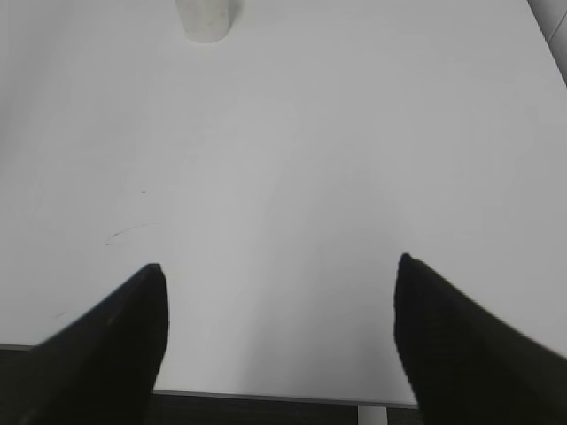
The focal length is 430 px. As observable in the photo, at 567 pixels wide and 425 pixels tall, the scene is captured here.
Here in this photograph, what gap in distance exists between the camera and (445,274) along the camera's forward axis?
1.154ft

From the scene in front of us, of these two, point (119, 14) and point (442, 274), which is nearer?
point (442, 274)

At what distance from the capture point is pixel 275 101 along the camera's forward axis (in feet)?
1.517

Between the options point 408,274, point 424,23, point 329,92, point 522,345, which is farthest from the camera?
point 424,23

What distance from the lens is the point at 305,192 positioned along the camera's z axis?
0.395m

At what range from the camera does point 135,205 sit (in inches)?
15.23

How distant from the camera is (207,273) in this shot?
13.82 inches

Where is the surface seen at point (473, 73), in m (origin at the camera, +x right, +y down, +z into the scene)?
(0.209, -0.137, 0.487)

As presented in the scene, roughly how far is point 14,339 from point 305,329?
0.214 meters

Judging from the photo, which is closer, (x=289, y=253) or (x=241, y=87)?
(x=289, y=253)

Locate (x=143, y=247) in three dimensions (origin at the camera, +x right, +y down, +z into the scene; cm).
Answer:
(-11.8, 4.3, 36.4)

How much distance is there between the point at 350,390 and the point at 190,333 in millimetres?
122

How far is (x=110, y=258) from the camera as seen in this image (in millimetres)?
359

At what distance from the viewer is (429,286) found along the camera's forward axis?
10.0 centimetres

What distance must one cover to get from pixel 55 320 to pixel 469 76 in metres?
0.464

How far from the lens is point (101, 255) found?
1.180 ft

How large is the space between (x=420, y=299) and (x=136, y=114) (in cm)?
40.9
